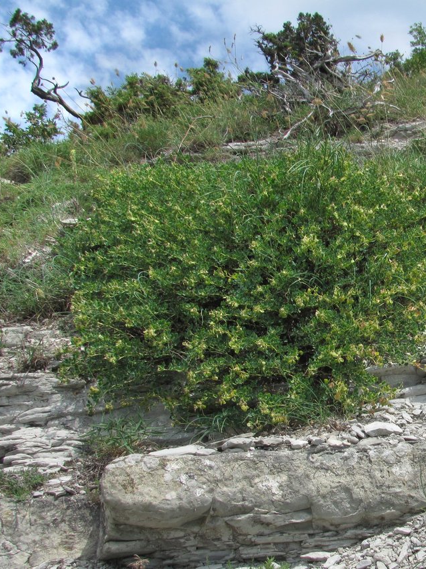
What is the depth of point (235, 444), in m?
4.00
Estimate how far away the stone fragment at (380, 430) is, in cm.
410.9
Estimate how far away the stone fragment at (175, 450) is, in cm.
397.7
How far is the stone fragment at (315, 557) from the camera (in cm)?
370.1
